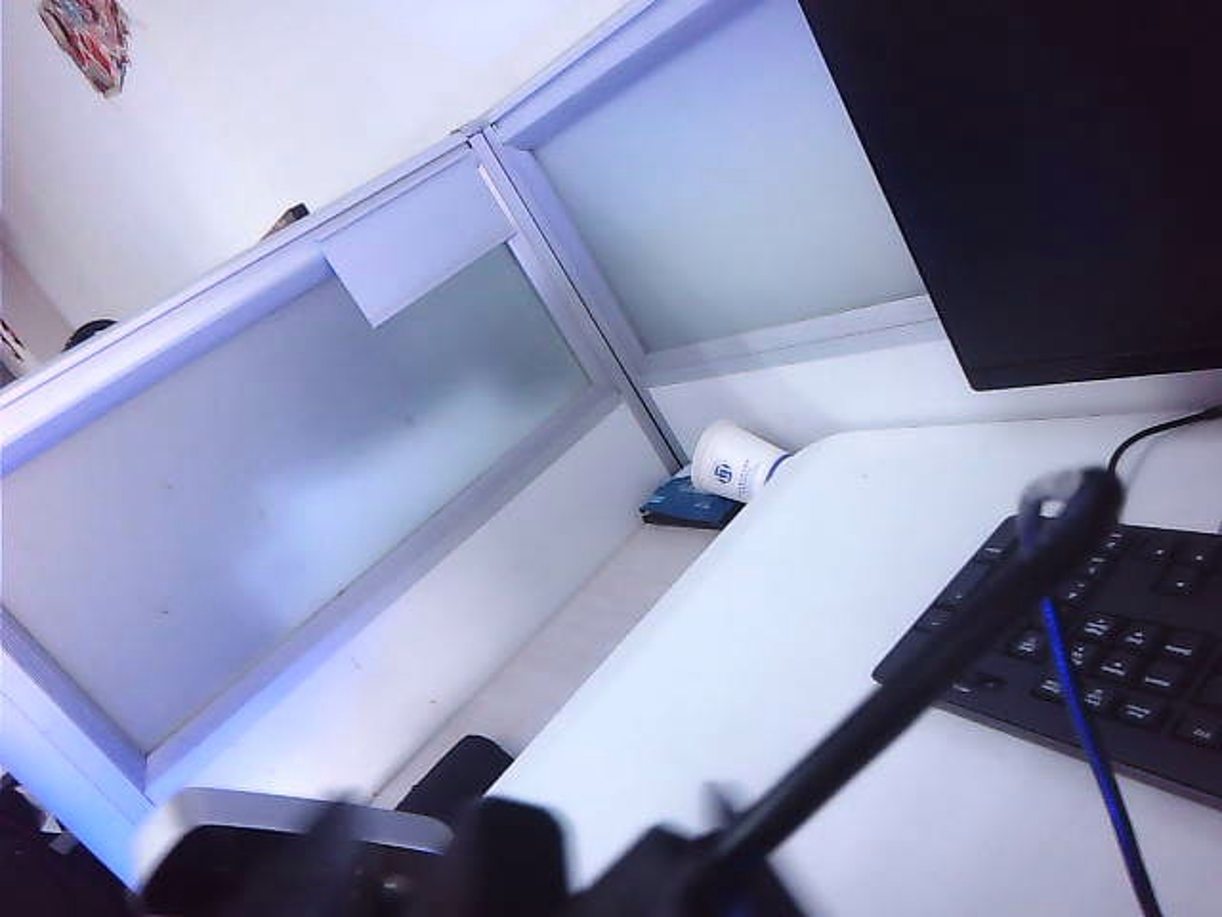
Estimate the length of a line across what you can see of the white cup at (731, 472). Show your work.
Real span ≈ 6.7 cm
Endpoints: (720, 495), (752, 431)
Span in the image = sqrt((752 - 720)^2 + (495 - 431)^2) = 72 px
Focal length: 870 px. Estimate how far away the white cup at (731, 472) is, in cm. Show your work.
Distance = focal length * real span / span in the image = 870 * 6.7 / 72 = 81.0 cm
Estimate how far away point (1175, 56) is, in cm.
35.7
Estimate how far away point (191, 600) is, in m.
0.718
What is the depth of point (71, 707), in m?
0.651
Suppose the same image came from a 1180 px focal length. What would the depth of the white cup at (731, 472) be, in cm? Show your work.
Distance = focal length * real span / span in the image = 1180 * 6.7 / 72 = 109.8 cm
